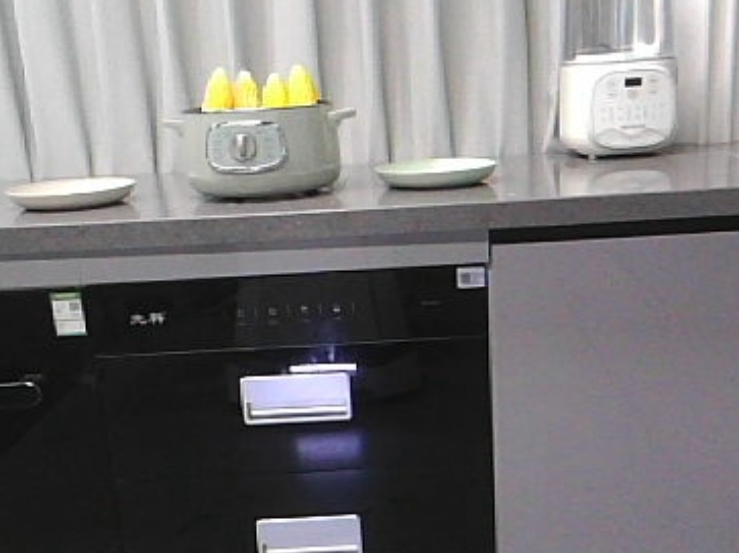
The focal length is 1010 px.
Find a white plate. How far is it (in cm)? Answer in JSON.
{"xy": [461, 171], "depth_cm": 155.0}
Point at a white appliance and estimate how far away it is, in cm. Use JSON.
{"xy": [617, 49], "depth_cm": 184.1}
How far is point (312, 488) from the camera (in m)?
1.570
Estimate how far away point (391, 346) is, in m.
1.495
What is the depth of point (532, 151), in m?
2.018
